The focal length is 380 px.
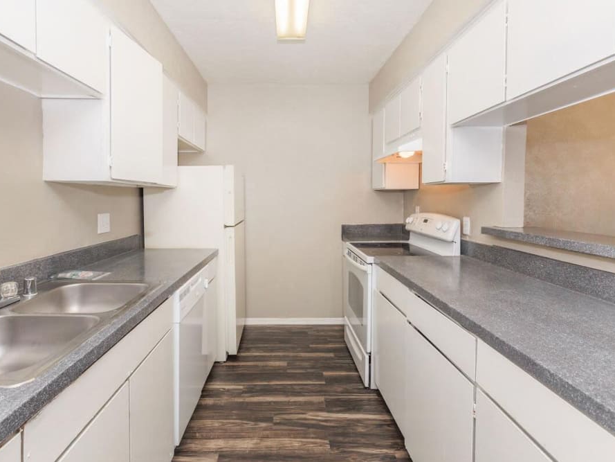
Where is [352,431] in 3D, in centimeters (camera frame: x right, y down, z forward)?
(25, 110, 208)

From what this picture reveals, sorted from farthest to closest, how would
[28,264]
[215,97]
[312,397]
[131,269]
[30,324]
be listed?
[215,97] → [312,397] → [131,269] → [28,264] → [30,324]

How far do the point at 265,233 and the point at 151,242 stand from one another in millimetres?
1241

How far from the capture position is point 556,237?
5.26ft

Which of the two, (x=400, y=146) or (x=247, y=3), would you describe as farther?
(x=400, y=146)

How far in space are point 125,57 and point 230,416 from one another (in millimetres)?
2008

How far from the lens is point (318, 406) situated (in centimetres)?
231

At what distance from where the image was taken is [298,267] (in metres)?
3.85

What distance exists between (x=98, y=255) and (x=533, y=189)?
245 centimetres

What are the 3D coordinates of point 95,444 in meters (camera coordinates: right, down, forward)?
(-0.57, 0.57, 0.99)

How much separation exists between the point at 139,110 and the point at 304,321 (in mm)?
2649

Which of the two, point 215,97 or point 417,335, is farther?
point 215,97

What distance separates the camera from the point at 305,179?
3.80 metres

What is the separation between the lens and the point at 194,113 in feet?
10.3

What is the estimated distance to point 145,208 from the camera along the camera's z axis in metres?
2.79

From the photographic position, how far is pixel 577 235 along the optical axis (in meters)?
1.70

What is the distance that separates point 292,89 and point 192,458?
3.22 metres

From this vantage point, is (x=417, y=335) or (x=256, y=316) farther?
(x=256, y=316)

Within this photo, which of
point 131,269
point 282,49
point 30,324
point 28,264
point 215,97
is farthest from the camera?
point 215,97

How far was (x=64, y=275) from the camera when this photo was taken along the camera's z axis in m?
1.71

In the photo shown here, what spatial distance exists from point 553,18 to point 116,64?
67.9 inches

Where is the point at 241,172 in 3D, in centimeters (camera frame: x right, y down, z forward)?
(-66, -59, 374)

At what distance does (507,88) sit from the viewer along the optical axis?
153cm
